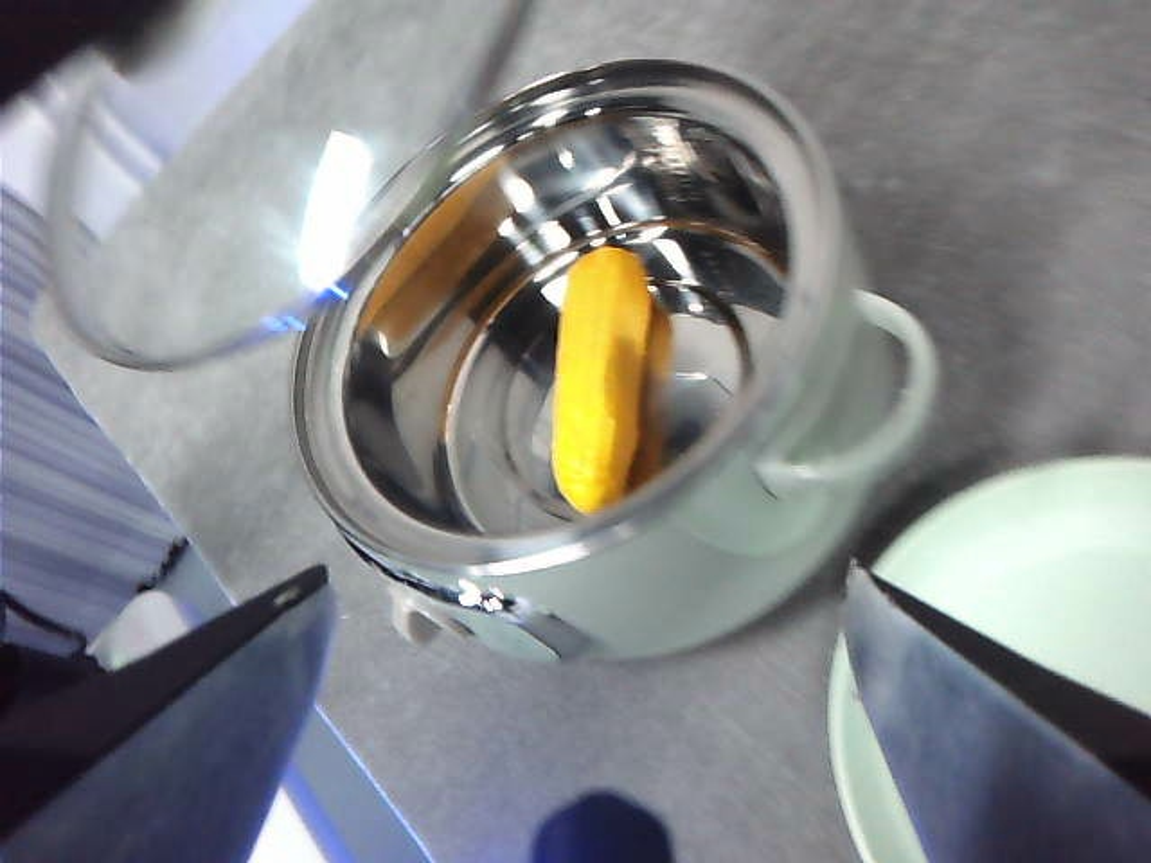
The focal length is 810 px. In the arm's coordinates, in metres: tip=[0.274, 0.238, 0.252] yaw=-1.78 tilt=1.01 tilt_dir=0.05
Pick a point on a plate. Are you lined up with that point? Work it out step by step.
Plate: pixel (1008, 596)
Spot straight below the gripper: (812, 812)
Error right in the picture ≈ 0.089 m
Error up in the picture ≈ 0.072 m
Picture right, in the arm's axes = (cos(yaw), sin(yaw)) = (cos(-1.78), sin(-1.78)) = (-0.208, -0.978)
Picture up, in the arm's axes = (-sin(yaw), cos(yaw)) = (0.978, -0.208)
Move = error right × picture right + error up × picture up = 0.089 × (-0.208, -0.978) + 0.072 × (0.978, -0.208) = (0.052, -0.102) m
Target = tip + move = (0.274, 0.238) + (0.052, -0.102) = (0.326, 0.136) m
Length of the move = √(0.052² + (-0.102)²) = 0.114 m
Lined up (within 0.02 m)? 0.114 ≥ 0.02, so no
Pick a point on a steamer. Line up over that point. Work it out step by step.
Steamer: pixel (702, 570)
Spot straight below the gripper: (812, 812)
Error right in the picture ≈ -0.016 m
Error up in the picture ≈ 0.067 m
Picture right, in the arm's axes = (cos(yaw), sin(yaw)) = (cos(-1.78), sin(-1.78)) = (-0.208, -0.978)
Picture up, in the arm's axes = (-sin(yaw), cos(yaw)) = (0.978, -0.208)
Move = error right × picture right + error up × picture up = -0.016 × (-0.208, -0.978) + 0.067 × (0.978, -0.208) = (0.069, 0.002) m
Target = tip + move = (0.274, 0.238) + (0.069, 0.002) = (0.343, 0.240) m
Length of the move = √(0.069² + 0.002²) = 0.069 m
Lined up before the move (within 0.02 m)? 0.069 ≥ 0.02, so no
